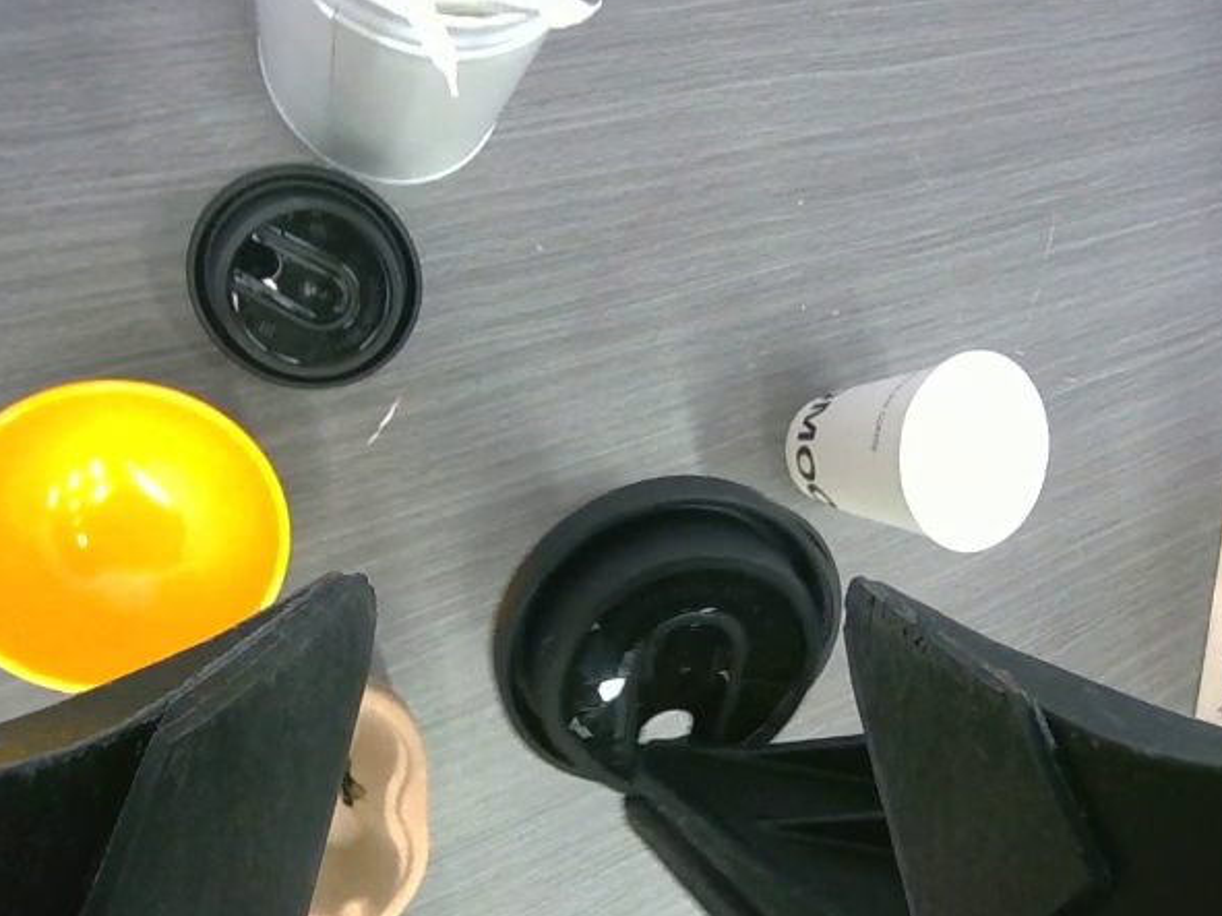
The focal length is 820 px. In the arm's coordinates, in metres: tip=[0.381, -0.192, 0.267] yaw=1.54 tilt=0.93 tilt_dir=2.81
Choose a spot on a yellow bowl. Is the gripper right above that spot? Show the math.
Yellow bowl: at (125, 515)
Where the gripper would land: (548, 570)
Offset right in the image ≈ -0.115 m
Offset up in the image ≈ 0.007 m
Image right, in the arm's axes = (cos(yaw), sin(yaw)) = (cos(1.54), sin(1.54)) = (0.031, 1.000)
Image up, in the arm's axes = (-sin(yaw), cos(yaw)) = (-1.000, 0.031)
Move = offset right × image right + offset up × image up = -0.115 × (0.031, 1.000) + 0.007 × (-1.000, 0.031) = (-0.011, -0.115) m
Goal = tip + move = (0.381, -0.192) + (-0.011, -0.115) = (0.370, -0.307) m
Distance to move = √((-0.011)² + (-0.115)²) = 0.116 m
Lined up (within 0.02 m)? 0.116 ≥ 0.02, so no
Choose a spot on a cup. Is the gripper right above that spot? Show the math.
Cup: at (935, 453)
Where the gripper would land: (548, 570)
Offset right in the image ≈ 0.204 m
Offset up in the image ≈ 0.033 m
Image right, in the arm's axes = (cos(yaw), sin(yaw)) = (cos(1.54), sin(1.54)) = (0.031, 1.000)
Image up, in the arm's axes = (-sin(yaw), cos(yaw)) = (-1.000, 0.031)
Move = offset right × image right + offset up × image up = 0.204 × (0.031, 1.000) + 0.033 × (-1.000, 0.031) = (-0.027, 0.205) m
Goal = tip + move = (0.381, -0.192) + (-0.027, 0.205) = (0.354, 0.013) m
Distance to move = √((-0.027)² + 0.205²) = 0.207 m
Lined up (within 0.02 m)? 0.207 ≥ 0.02, so no
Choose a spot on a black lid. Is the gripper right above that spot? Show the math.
Black lid: at (304, 273)
Where the gripper would land: (548, 570)
Offset right in the image ≈ -0.049 m
Offset up in the image ≈ 0.102 m
Image right, in the arm's axes = (cos(yaw), sin(yaw)) = (cos(1.54), sin(1.54)) = (0.031, 1.000)
Image up, in the arm's axes = (-sin(yaw), cos(yaw)) = (-1.000, 0.031)
Move = offset right × image right + offset up × image up = -0.049 × (0.031, 1.000) + 0.102 × (-1.000, 0.031) = (-0.104, -0.046) m
Goal = tip + move = (0.381, -0.192) + (-0.104, -0.046) = (0.277, -0.238) m
Distance to move = √((-0.104)² + (-0.046)²) = 0.114 m
Lined up (within 0.02 m)? 0.114 ≥ 0.02, so no
